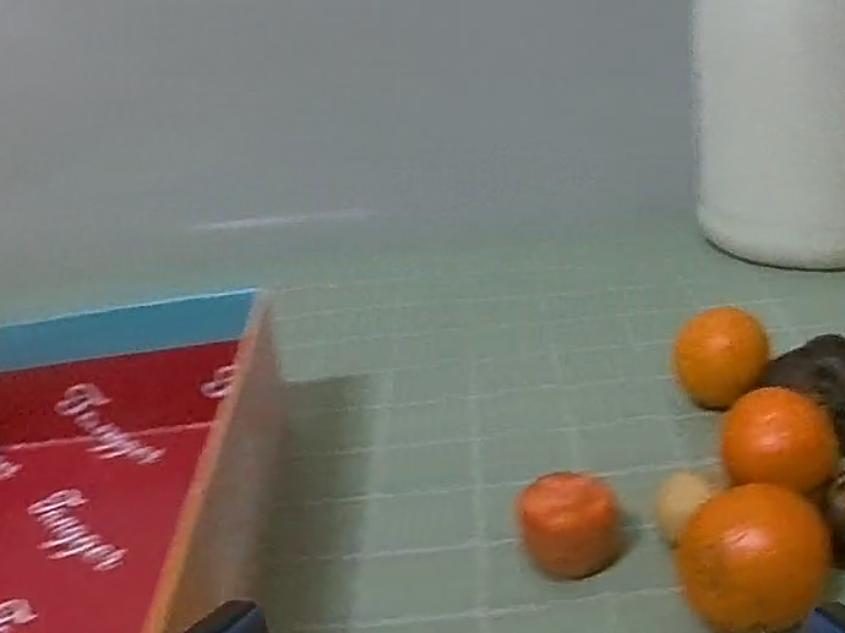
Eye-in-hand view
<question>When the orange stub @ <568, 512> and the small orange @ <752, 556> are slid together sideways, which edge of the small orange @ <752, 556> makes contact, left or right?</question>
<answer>left</answer>
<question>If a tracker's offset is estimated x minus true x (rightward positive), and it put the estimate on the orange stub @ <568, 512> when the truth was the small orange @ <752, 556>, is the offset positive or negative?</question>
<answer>negative</answer>
